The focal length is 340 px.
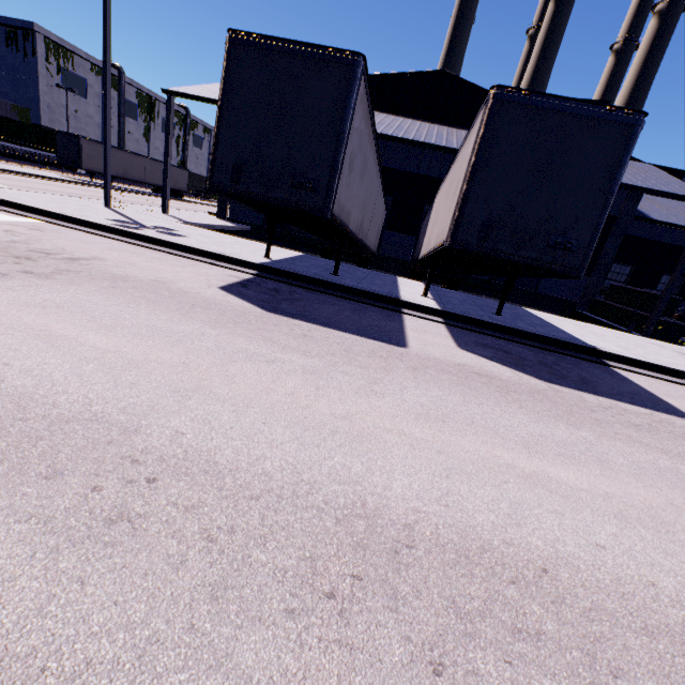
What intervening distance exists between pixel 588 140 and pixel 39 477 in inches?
334

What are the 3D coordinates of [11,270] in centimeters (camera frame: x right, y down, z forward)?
(-509, -111, 527)

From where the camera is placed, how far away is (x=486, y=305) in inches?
456

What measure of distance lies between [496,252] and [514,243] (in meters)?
0.35

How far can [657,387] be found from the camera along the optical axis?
7.25 m

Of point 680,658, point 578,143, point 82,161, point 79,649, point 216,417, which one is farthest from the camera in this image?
point 82,161

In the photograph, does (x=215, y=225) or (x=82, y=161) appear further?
(x=82, y=161)

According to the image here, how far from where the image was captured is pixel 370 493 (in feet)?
8.13

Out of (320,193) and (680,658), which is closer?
(680,658)

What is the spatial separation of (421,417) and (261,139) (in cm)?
607

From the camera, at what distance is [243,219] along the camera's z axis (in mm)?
22953

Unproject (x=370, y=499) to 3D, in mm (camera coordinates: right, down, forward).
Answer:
(201, 1111, 2428)

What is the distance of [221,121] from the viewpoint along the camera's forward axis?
263 inches

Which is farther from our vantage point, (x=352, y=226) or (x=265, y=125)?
(x=352, y=226)

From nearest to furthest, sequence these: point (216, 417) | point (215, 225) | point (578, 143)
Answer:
point (216, 417)
point (578, 143)
point (215, 225)

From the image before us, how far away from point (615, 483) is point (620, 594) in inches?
60.7

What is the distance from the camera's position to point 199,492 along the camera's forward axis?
7.08ft

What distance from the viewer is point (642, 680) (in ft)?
5.55

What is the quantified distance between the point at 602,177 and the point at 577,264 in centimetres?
154

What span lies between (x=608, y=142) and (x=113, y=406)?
27.2 feet

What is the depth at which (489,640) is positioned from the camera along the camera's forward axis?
171cm

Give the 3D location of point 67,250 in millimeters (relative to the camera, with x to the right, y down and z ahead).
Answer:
(-5727, -1909, 7145)

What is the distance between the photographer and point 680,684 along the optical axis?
5.61 ft
